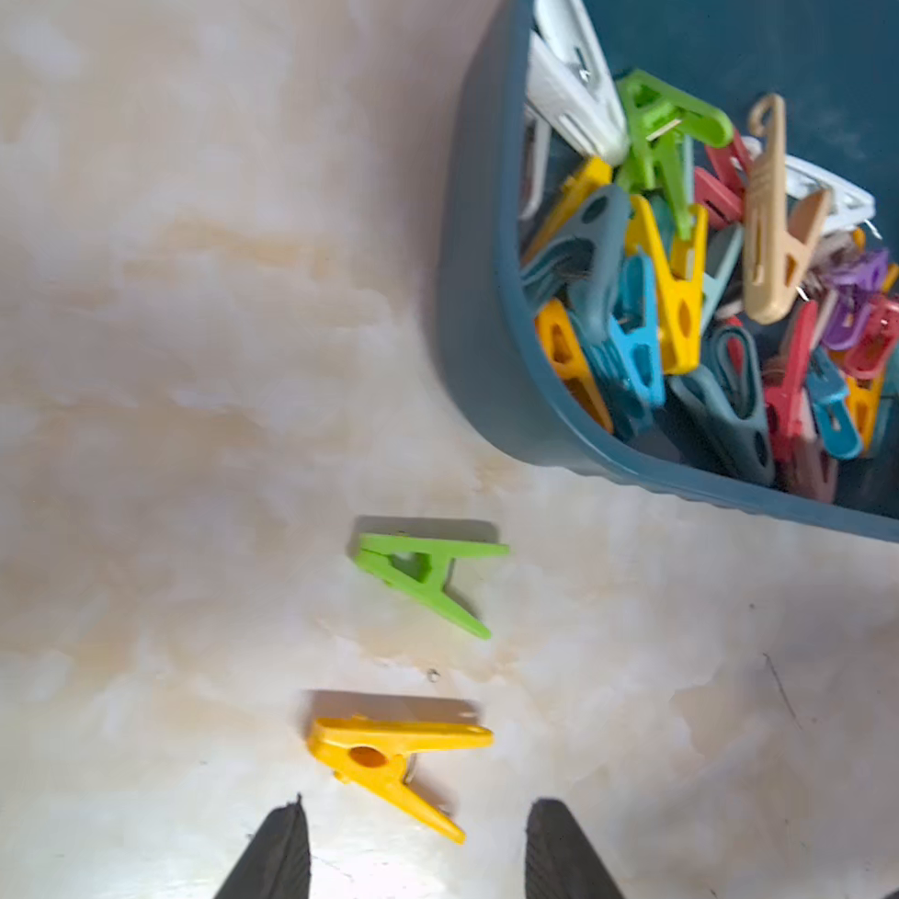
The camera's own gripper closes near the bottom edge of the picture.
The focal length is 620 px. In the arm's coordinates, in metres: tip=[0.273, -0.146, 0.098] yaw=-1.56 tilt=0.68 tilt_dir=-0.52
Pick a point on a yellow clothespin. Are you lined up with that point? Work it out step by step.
Yellow clothespin: pixel (392, 754)
Going straight down, the gripper lands at: (292, 723)
Gap right in the image ≈ 0.027 m
Gap up in the image ≈ -0.008 m
Image right, in the arm's axes = (cos(yaw), sin(yaw)) = (cos(-1.56), sin(-1.56)) = (0.011, -1.000)
Image up, in the arm's axes = (-sin(yaw), cos(yaw)) = (1.000, 0.011)
Move = gap right * image right + gap up * image up = 0.027 * (0.011, -1.000) + (-0.008) * (1.000, 0.011) = (-0.008, -0.027) m
New position = tip + move = (0.273, -0.146) + (-0.008, -0.027) = (0.265, -0.173) m
Distance to move = sqrt((-0.008)^2 + (-0.027)^2) = 0.028 m
Lined up (within 0.02 m)? 0.028 >= 0.02, so no
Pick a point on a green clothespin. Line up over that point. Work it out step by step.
Green clothespin: pixel (427, 566)
Going straight down, the gripper lands at: (292, 723)
Gap right in the image ≈ 0.038 m
Gap up in the image ≈ 0.042 m
Image right, in the arm's axes = (cos(yaw), sin(yaw)) = (cos(-1.56), sin(-1.56)) = (0.011, -1.000)
Image up, in the arm's axes = (-sin(yaw), cos(yaw)) = (1.000, 0.011)
Move = gap right * image right + gap up * image up = 0.038 * (0.011, -1.000) + 0.042 * (1.000, 0.011) = (0.042, -0.038) m
New position = tip + move = (0.273, -0.146) + (0.042, -0.038) = (0.315, -0.184) m
Distance to move = sqrt(0.042^2 + (-0.038)^2) = 0.057 m
Lined up before moving (within 0.02 m)? 0.057 >= 0.02, so no
